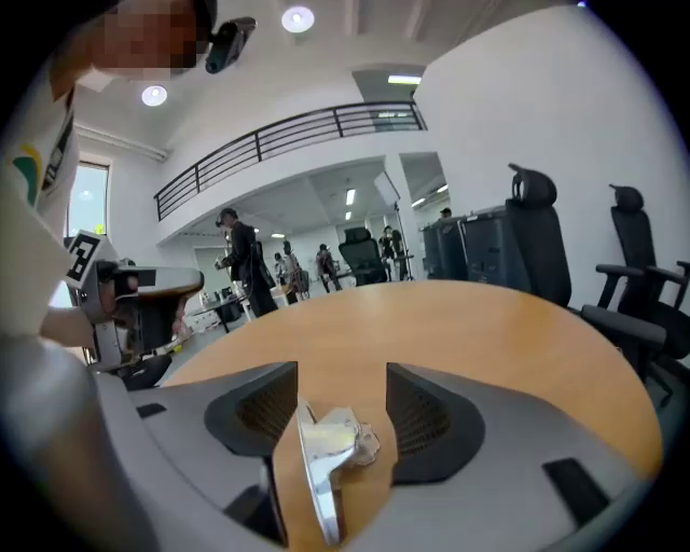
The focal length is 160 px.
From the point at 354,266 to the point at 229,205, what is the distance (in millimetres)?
2678

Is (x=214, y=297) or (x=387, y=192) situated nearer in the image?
(x=387, y=192)

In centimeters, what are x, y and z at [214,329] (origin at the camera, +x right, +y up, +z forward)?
(-308.1, -112.0, 319.3)

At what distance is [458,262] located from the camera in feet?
5.612

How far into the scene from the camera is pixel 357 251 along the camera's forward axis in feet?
5.637

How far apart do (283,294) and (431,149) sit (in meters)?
3.626

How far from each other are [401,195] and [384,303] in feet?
7.912

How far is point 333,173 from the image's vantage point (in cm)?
280.0

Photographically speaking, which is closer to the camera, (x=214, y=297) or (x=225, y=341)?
(x=225, y=341)

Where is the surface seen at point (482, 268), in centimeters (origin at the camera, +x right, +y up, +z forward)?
(123.9, 11.9, 119.6)

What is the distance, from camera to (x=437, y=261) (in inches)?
73.85

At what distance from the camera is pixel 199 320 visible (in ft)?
10.533

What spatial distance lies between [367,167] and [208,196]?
3062mm

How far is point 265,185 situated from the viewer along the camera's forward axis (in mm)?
2303

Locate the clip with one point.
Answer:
[320,464]

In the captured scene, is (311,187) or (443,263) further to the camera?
(311,187)

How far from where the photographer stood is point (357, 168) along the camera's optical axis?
9.242 feet

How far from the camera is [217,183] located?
2212 millimetres
